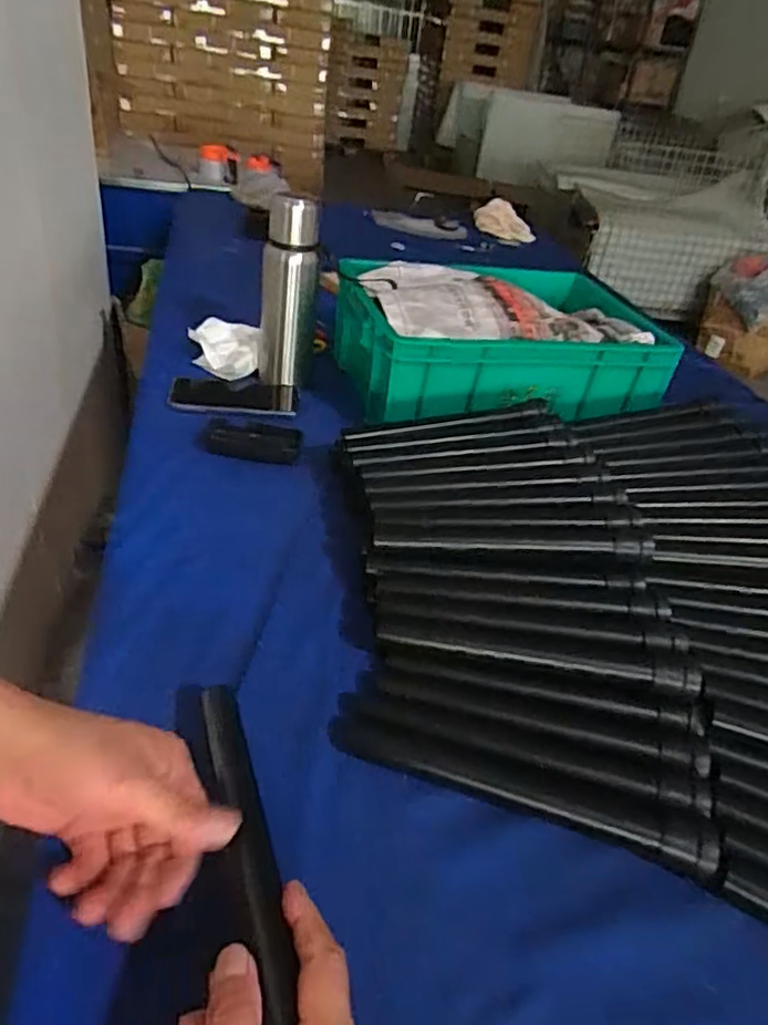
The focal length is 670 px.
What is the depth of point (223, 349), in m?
0.927
